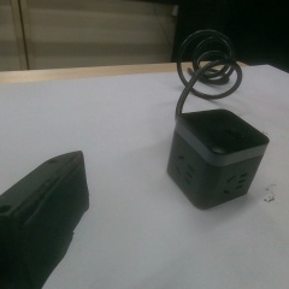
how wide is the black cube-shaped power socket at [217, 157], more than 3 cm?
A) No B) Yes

B

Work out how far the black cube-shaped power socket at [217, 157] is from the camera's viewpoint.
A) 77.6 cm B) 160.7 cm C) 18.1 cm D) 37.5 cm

C

